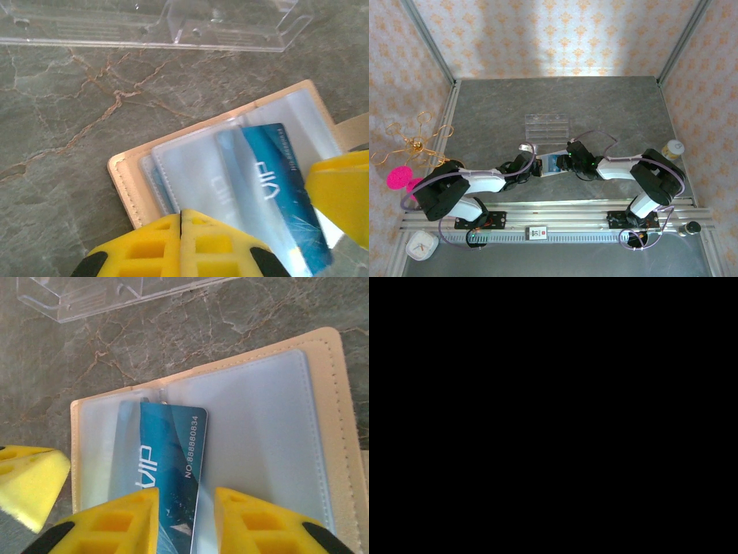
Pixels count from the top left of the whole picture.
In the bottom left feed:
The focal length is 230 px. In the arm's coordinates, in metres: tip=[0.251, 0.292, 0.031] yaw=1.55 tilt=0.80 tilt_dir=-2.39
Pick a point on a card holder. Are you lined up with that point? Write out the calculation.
Card holder: at (340, 421)
Going straight down, the gripper lands at: (191, 496)
Error right in the picture ~ 0.054 m
Error up in the picture ~ 0.030 m
Picture right, in the arm's axes = (cos(yaw), sin(yaw)) = (cos(1.55), sin(1.55)) = (0.021, 1.000)
Picture up, in the arm's axes = (-sin(yaw), cos(yaw)) = (-1.000, 0.021)
Move = error right * picture right + error up * picture up = 0.054 * (0.021, 1.000) + 0.030 * (-1.000, 0.021) = (-0.029, 0.055) m
Target = tip + move = (0.251, 0.292) + (-0.029, 0.055) = (0.222, 0.347) m
Distance to move = sqrt((-0.029)**2 + 0.055**2) = 0.062 m
Lined up (within 0.02 m)? 0.062 >= 0.02, so no
